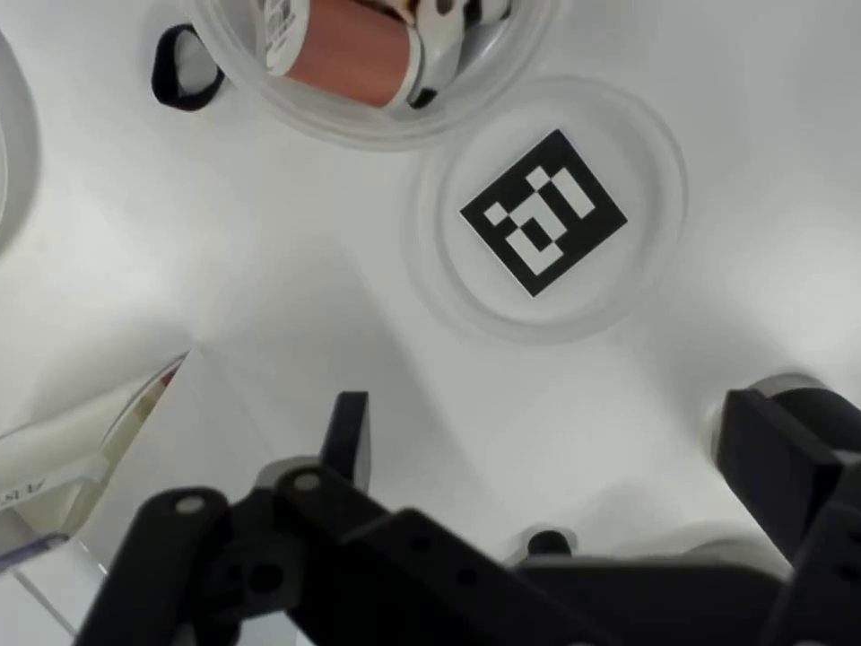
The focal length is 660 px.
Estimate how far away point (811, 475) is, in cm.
12.5
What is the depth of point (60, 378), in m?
0.320
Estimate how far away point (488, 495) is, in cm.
36.1
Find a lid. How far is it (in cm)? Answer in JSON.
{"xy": [541, 234], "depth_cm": 30.3}
